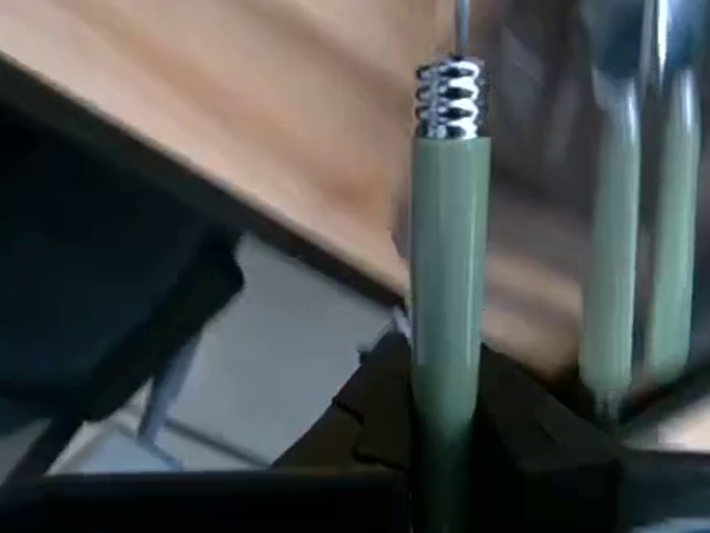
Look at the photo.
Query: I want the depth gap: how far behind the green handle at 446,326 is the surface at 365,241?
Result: 222 millimeters
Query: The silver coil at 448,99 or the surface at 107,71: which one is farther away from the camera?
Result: The surface at 107,71
